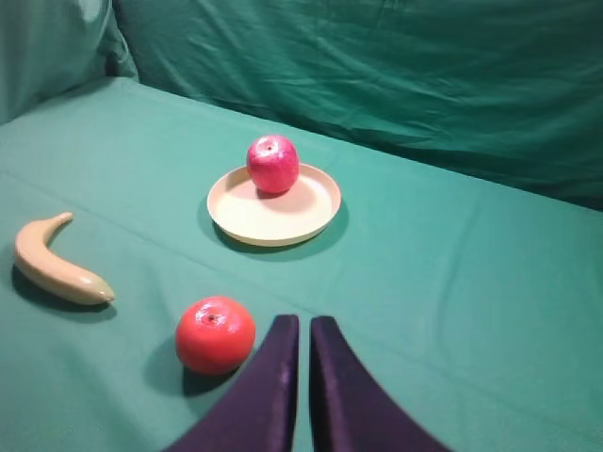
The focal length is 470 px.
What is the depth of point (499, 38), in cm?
63.7
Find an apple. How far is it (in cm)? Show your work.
Position in the image: (217, 329)
Opposite edges: (175, 335), (254, 335)
Apparent span = 254 - 175 = 79 px
Physical span ≈ 7.4 cm
Distance = focal length × physical span / apparent span = 470 × 7.4 / 79 = 44.0 cm
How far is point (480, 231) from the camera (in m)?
0.623
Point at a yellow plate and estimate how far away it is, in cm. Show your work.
Position in the image: (287, 218)
Opposite edges: (208, 209), (340, 202)
Apparent span = √((340 - 208)² + (209 - 202)²) = 132 px
Physical span ≈ 18.1 cm
Distance = focal length × physical span / apparent span = 470 × 18.1 / 132 = 64.4 cm
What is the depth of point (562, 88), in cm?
63.6
